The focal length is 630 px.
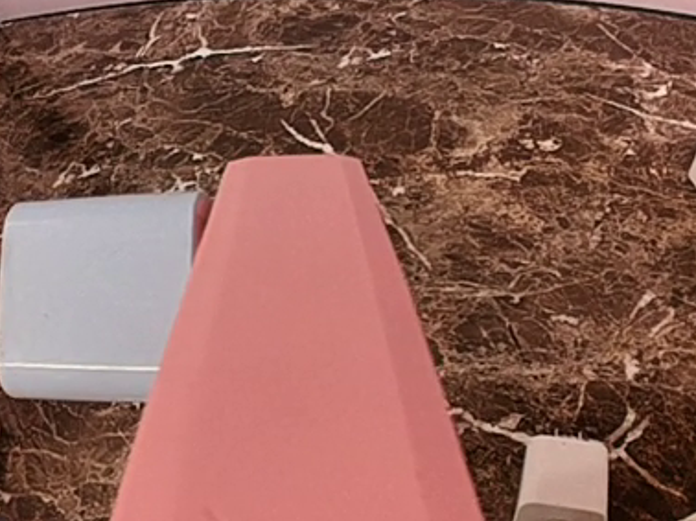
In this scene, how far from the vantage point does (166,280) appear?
11.2cm

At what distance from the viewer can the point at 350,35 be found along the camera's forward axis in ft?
1.663

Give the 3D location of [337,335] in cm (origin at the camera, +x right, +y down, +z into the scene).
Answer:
(-0.1, 0.8, 6.9)

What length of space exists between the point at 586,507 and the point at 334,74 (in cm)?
36.2

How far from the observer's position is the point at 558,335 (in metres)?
0.338

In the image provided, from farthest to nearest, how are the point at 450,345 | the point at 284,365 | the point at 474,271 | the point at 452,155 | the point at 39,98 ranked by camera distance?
the point at 39,98 > the point at 452,155 > the point at 474,271 > the point at 450,345 > the point at 284,365

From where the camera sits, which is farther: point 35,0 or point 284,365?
point 35,0

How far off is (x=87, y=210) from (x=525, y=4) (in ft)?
1.573

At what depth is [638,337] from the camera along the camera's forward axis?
0.329 meters

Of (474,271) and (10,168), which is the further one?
(10,168)

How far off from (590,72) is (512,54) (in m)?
0.062

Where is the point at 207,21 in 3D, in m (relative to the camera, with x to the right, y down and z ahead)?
(-0.130, -0.228, 0.559)

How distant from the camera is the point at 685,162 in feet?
1.267

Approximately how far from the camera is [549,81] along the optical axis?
0.443 m

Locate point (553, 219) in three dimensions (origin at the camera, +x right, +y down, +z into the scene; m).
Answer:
(0.128, -0.026, 0.379)

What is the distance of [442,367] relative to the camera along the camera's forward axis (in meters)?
0.340

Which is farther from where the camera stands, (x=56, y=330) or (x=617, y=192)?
(x=617, y=192)

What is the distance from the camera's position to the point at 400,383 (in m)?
0.062

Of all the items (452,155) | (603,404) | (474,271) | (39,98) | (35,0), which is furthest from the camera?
(35,0)

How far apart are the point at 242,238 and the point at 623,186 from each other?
1.157 feet

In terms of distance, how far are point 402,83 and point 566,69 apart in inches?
4.98

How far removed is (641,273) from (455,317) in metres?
0.117

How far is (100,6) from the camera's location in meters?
0.652
